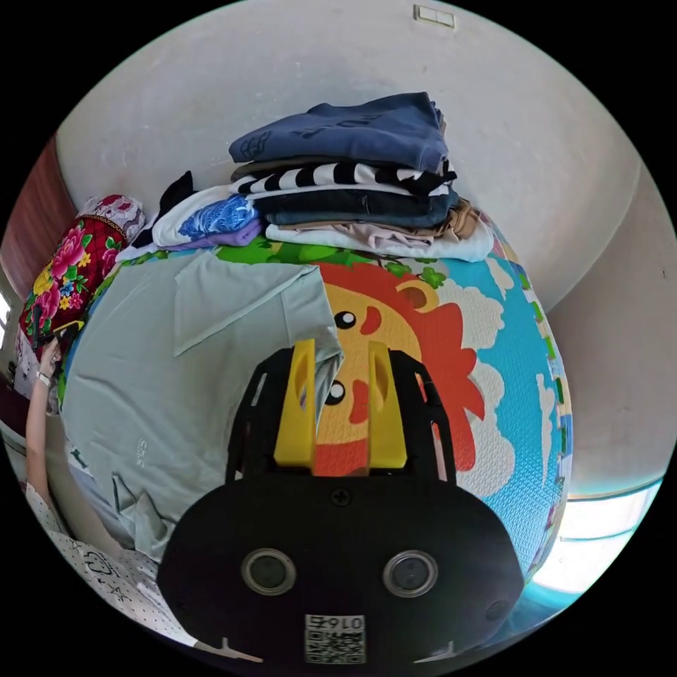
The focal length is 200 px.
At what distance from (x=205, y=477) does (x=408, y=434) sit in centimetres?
32.4

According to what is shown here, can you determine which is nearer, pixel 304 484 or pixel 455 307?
pixel 304 484

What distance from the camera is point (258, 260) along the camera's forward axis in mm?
448

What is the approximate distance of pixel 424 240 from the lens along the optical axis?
38.2 cm

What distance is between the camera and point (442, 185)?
0.266 metres

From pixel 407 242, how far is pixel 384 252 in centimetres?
6.1

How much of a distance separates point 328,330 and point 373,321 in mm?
80

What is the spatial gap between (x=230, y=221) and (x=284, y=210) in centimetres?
13.4

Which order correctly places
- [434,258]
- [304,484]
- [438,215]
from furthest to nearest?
[434,258] → [438,215] → [304,484]

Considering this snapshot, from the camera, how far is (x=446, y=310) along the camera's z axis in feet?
1.125

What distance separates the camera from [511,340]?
0.985 feet

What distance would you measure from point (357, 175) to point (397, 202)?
9.0cm

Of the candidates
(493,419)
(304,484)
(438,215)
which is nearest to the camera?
(304,484)

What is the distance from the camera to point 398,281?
0.389 meters

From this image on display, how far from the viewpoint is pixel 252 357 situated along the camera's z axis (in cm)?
31.1

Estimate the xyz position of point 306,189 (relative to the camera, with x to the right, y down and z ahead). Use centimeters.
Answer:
(-7.0, -31.6, 33.6)

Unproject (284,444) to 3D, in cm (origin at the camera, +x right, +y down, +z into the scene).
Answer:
(-2.0, 3.6, 6.3)

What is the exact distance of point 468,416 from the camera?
0.248 meters

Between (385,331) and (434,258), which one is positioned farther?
(434,258)

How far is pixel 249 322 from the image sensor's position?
0.347 metres

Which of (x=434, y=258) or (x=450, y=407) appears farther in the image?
(x=434, y=258)

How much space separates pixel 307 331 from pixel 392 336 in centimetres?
14.1

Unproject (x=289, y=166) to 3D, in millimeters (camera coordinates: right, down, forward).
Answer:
(-111, -384, 325)
